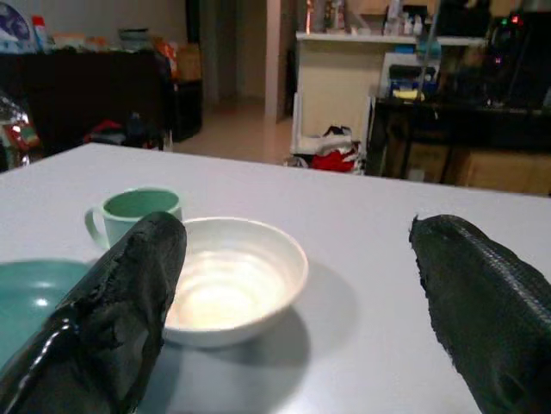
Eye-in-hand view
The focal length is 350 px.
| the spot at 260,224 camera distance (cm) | 34 |
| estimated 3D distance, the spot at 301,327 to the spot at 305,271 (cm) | 6 |
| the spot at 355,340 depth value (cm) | 29 |
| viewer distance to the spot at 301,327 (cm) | 31 |
